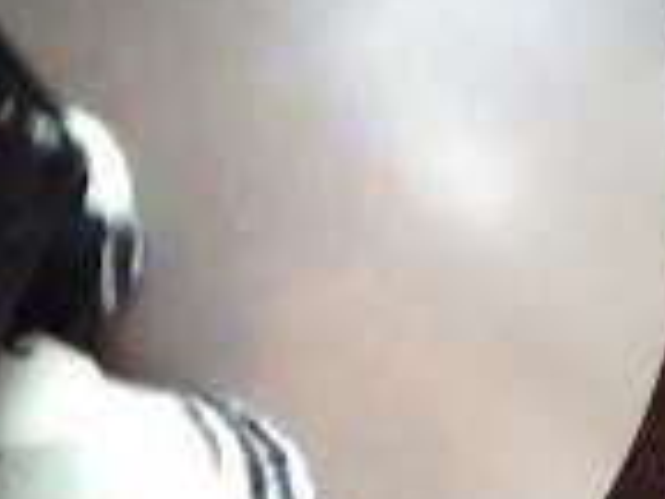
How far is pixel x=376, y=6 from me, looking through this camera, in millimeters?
74 mm

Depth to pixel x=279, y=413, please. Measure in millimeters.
82 mm

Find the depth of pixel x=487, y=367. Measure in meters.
0.092 m

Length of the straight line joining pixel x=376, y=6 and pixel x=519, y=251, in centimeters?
7.5 cm

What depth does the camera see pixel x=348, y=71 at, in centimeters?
7.5 cm

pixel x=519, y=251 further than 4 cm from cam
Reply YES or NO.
YES

